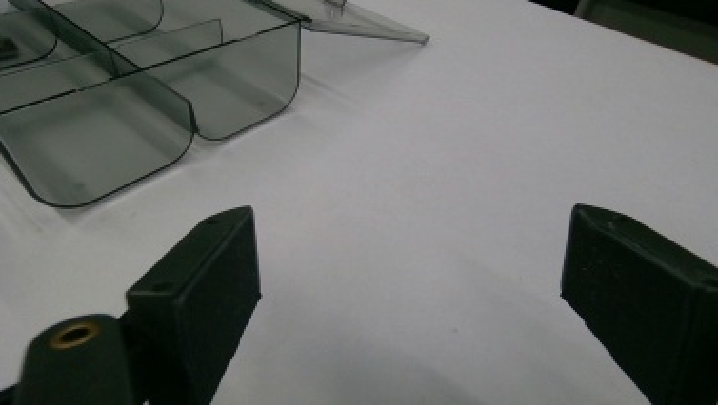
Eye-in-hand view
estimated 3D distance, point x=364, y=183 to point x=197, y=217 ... 2.7 inches
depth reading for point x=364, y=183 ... 7.1 inches
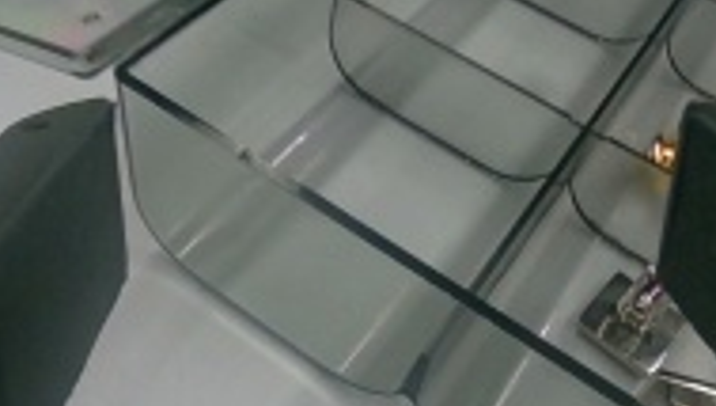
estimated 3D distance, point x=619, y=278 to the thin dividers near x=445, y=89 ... 2.0 inches
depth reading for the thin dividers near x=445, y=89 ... 6.7 inches
